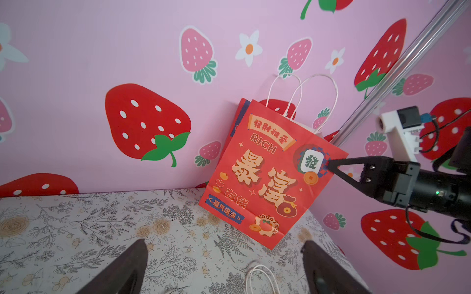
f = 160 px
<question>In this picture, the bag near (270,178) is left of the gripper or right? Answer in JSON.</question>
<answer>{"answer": "right"}</answer>
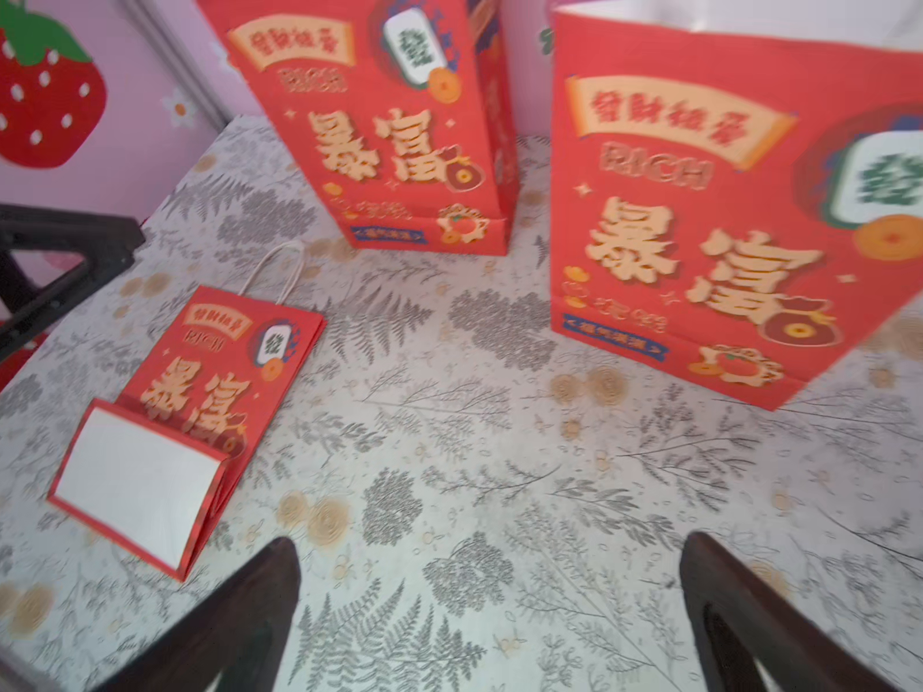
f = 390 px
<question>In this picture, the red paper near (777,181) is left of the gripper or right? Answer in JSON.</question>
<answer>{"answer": "right"}</answer>
